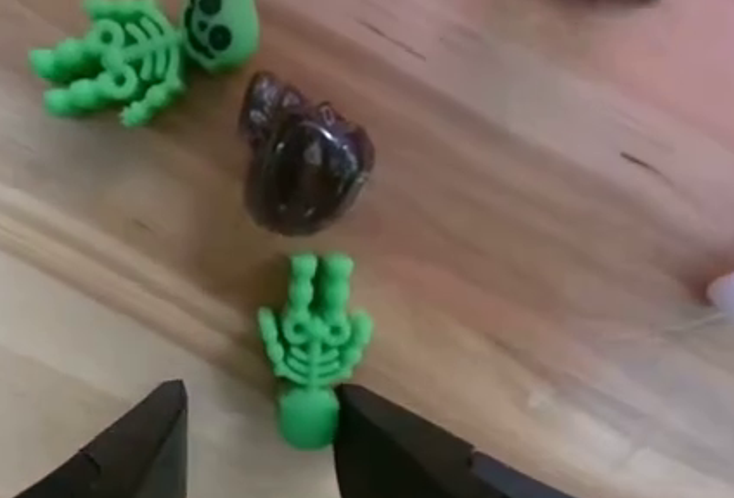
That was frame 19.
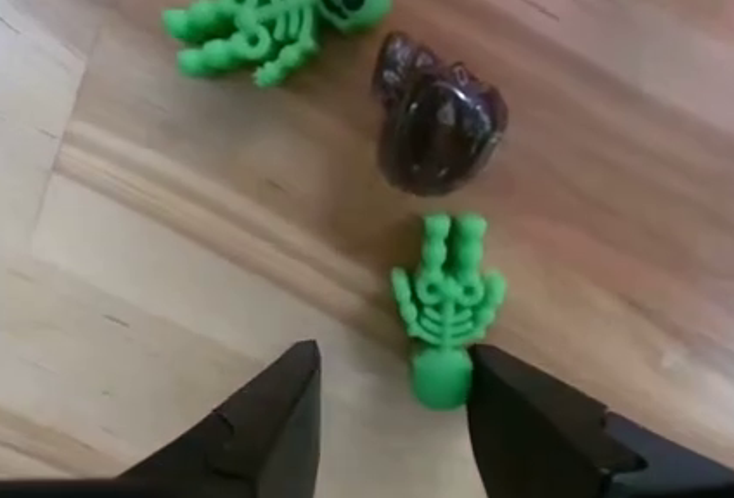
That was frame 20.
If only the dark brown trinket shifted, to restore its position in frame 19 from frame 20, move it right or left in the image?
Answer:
Left
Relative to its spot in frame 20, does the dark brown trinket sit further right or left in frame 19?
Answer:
Left
